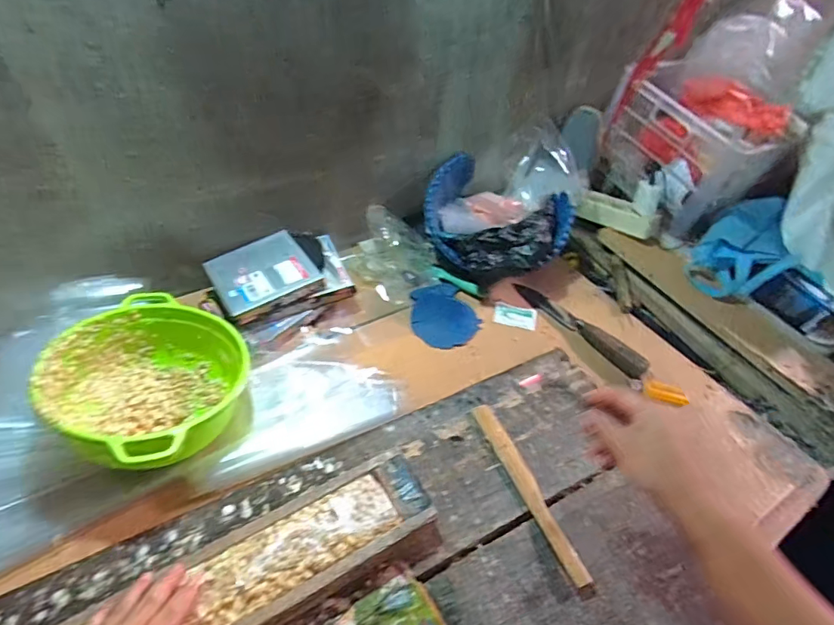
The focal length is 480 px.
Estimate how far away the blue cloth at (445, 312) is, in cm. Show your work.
Edges: (409, 321), (481, 321)
Physical span ≈ 11.6 cm
Span in pixels = 481 - 409 = 72 px
Depth = focal length * physical span / span in pixels = 480 * 11.6 / 72 = 77.3 cm
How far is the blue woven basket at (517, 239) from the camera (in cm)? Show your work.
Edges: (425, 193), (563, 249)
Physical span ≈ 25.5 cm
Span in pixels = sqrt((563 - 425)^2 + (249 - 193)^2) = 149 px
Depth = focal length * physical span / span in pixels = 480 * 25.5 / 149 = 82.1 cm
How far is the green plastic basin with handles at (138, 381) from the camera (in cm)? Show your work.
Edges: (28, 379), (249, 379)
Physical span ≈ 26.2 cm
Span in pixels = 249 - 28 = 221 px
Depth = focal length * physical span / span in pixels = 480 * 26.2 / 221 = 56.9 cm
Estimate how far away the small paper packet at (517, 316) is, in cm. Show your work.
Edges: (493, 312), (536, 320)
Physical span ≈ 7.2 cm
Span in pixels = sqrt((536 - 493)^2 + (320 - 312)^2) = 44 px
Depth = focal length * physical span / span in pixels = 480 * 7.2 / 44 = 78.5 cm
